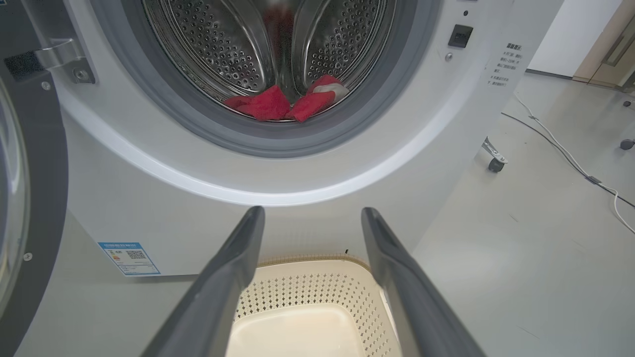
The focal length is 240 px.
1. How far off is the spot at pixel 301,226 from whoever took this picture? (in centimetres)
39.5 cm
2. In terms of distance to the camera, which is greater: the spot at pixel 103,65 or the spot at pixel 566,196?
The spot at pixel 566,196
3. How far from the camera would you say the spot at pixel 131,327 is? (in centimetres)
38.7 cm
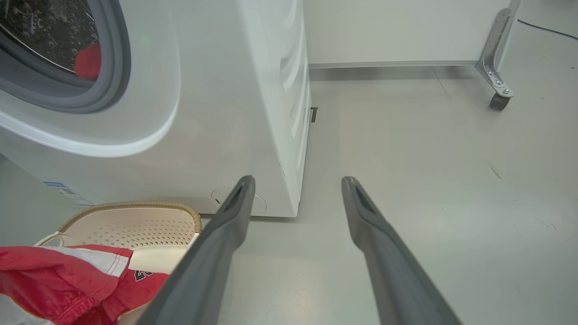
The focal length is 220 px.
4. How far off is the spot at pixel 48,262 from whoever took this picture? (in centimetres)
23.4 cm
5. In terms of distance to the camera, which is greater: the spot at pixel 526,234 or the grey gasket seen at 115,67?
The spot at pixel 526,234
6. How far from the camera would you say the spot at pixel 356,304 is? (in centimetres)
36.1 cm
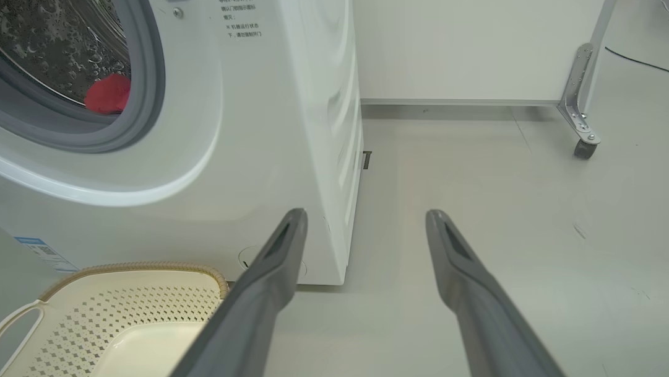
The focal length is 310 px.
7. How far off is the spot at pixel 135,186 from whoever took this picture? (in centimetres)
41.8 cm
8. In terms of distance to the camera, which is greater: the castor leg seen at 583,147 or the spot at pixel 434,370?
The castor leg seen at 583,147
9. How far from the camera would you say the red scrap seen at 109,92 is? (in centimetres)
40.7 cm
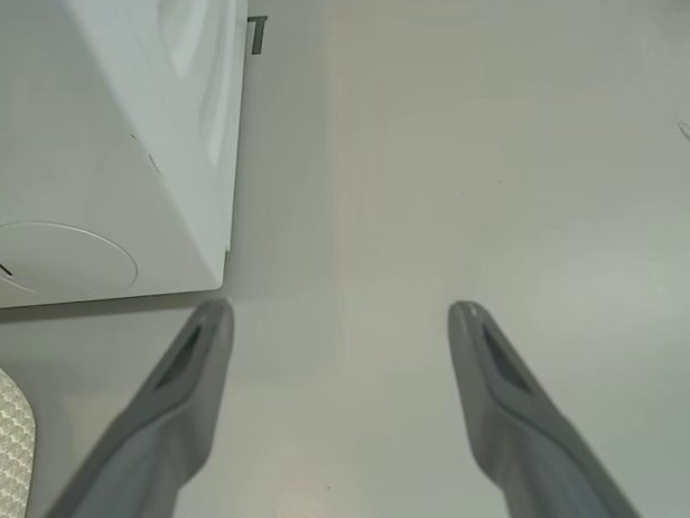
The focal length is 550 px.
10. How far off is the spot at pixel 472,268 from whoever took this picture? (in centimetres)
47.6 cm
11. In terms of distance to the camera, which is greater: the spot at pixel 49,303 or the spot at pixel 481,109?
The spot at pixel 481,109
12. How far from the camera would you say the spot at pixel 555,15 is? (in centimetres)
67.1 cm
